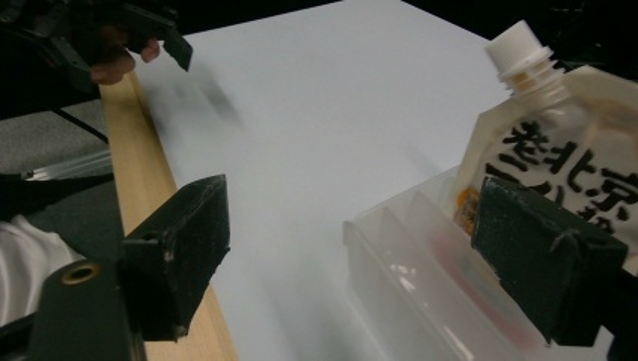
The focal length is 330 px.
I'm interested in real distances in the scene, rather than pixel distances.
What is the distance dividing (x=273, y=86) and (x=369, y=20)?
26.0 cm

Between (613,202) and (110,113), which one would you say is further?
(110,113)

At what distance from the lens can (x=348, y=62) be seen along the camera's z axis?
0.47 m

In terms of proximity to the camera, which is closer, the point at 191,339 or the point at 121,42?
the point at 191,339

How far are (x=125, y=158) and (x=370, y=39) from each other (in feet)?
1.28

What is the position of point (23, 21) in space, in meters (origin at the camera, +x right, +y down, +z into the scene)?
(-0.236, -0.127, 0.261)

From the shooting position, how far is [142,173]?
1.155 ft

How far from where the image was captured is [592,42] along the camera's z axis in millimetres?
1655

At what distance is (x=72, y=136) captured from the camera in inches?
54.48

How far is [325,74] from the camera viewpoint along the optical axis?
1.471 ft

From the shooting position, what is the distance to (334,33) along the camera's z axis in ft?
1.77

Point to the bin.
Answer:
(422,294)

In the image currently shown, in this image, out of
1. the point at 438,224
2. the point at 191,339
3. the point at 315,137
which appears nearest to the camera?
the point at 438,224

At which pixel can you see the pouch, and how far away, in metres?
[559, 155], 0.143 metres

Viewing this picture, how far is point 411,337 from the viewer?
6.25 inches

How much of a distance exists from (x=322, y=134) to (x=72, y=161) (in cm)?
132.0

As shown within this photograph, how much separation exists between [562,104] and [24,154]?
1.74 metres

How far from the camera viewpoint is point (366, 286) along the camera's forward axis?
0.635ft

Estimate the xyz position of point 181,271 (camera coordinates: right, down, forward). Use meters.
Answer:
(-0.028, 0.019, 0.067)
